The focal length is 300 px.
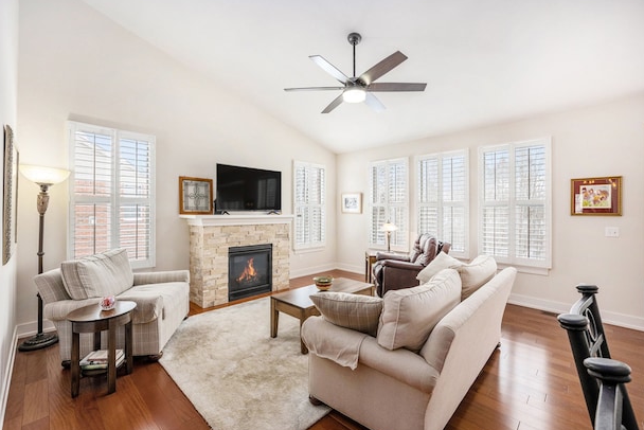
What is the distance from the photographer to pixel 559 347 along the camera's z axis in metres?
3.05

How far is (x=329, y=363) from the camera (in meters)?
2.03

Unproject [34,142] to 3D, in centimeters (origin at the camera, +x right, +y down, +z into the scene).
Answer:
(-323, -82, 343)

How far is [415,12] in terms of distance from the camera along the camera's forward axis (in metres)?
2.86

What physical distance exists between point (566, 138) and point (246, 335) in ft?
15.7

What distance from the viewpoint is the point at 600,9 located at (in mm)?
2502

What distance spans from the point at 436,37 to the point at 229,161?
354 cm

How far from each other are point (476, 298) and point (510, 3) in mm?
2516

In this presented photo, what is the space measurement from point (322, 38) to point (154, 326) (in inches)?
138

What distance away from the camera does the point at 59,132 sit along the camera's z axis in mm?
3590

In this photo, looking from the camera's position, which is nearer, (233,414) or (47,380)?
(233,414)

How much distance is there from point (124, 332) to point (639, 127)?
5.94 meters

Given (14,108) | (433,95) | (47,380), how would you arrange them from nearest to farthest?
(47,380)
(14,108)
(433,95)

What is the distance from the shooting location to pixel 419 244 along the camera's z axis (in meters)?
4.68

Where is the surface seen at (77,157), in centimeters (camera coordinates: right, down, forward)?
(-295, -70, 369)

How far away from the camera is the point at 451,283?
2.10 meters

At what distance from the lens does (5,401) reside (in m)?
2.23

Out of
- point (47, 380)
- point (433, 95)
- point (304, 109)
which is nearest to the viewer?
point (47, 380)

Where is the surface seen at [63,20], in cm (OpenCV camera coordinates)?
(-305, -229, 358)

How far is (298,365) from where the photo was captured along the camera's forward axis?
8.88 ft

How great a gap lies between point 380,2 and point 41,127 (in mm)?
3924

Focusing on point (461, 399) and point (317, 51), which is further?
point (317, 51)

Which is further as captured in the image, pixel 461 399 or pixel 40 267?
pixel 40 267
